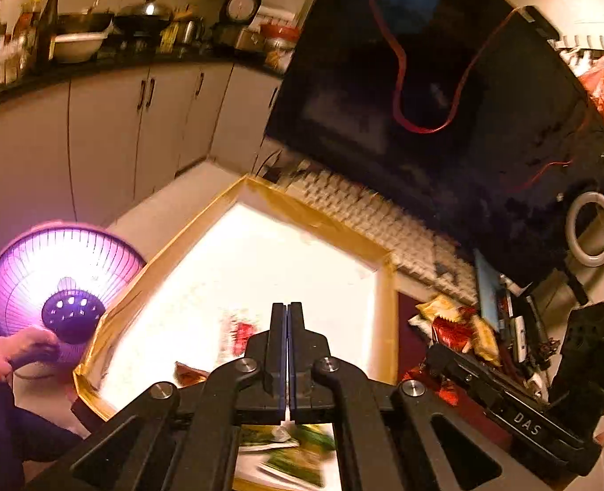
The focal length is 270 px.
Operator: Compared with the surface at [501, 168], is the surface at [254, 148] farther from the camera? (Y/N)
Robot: Y
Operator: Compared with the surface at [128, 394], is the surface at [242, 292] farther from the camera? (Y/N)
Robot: Y
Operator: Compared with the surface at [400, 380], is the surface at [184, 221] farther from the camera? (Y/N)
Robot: Y
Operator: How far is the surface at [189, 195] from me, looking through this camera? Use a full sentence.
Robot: The surface at [189, 195] appears at a camera distance of 1488 mm.
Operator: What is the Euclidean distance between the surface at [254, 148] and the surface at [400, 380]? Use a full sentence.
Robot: The straight-line distance between the surface at [254, 148] and the surface at [400, 380] is 1666 mm.
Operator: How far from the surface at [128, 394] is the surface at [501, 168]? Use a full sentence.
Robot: The direct distance between the surface at [501, 168] and the surface at [128, 394] works out to 576 mm.
